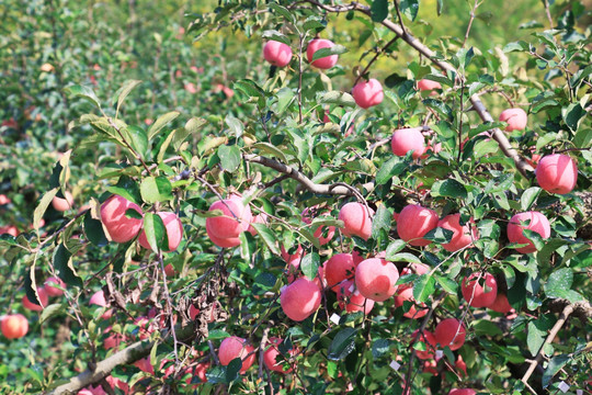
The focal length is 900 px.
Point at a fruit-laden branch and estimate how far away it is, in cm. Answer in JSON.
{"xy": [305, 179], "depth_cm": 170.4}
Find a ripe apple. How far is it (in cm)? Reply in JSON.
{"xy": [120, 218], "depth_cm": 151.5}
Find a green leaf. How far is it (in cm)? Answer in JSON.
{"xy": [66, 267], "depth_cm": 156.4}
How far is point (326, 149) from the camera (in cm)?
194.6
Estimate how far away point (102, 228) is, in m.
1.538
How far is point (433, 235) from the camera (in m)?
1.684
